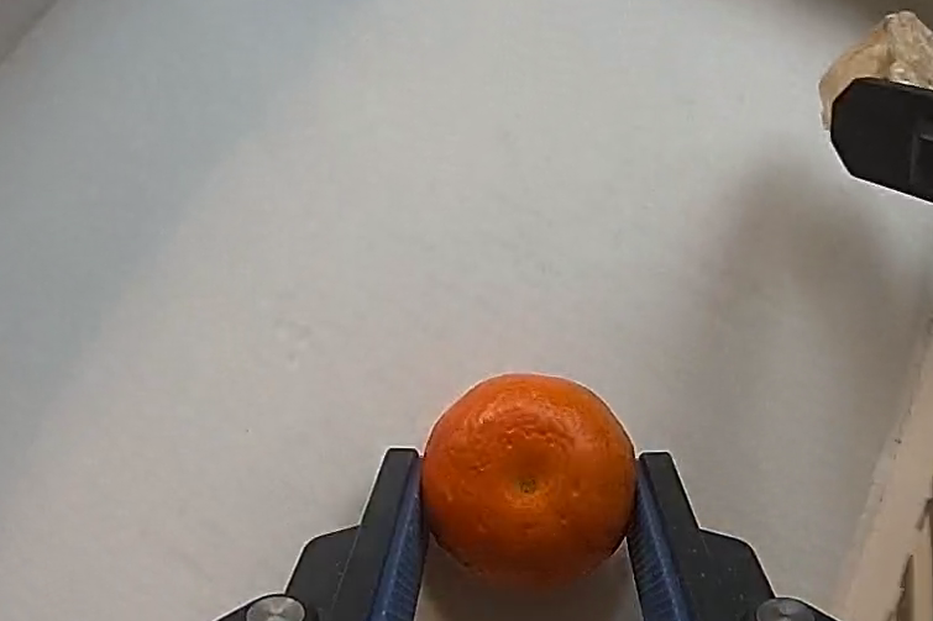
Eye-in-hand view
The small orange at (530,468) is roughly 0.031m across.
